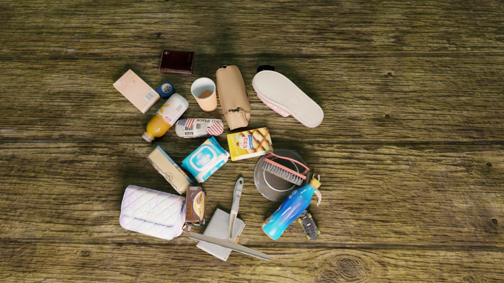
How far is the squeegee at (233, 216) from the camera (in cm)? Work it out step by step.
Edges: (240, 177), (240, 253)
Actual size ≈ 23.1 cm
Size in the image = 253 - 177 = 76 px
Focal length ≈ 360 px
Depth = focal length · actual size / size in the image = 360 · 23.1 / 76 = 109.4 cm
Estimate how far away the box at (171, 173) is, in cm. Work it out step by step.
Edges: (150, 152), (186, 189)
Actual size ≈ 16.4 cm
Size in the image = √((186 - 150)² + (189 - 152)²) = 52 px
Depth = focal length · actual size / size in the image = 360 · 16.4 / 52 = 113.5 cm
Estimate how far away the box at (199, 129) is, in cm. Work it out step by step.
Edges: (175, 127), (223, 127)
Actual size ≈ 16.2 cm
Size in the image = 223 - 175 = 48 px
Depth = focal length · actual size / size in the image = 360 · 16.2 / 48 = 121.5 cm
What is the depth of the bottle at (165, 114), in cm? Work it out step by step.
Edges: (183, 97), (146, 141)
Actual size ≈ 19.4 cm
Size in the image = √((183 - 146)² + (141 - 97)²) = 57 px
Depth = focal length · actual size / size in the image = 360 · 19.4 / 57 = 122.5 cm
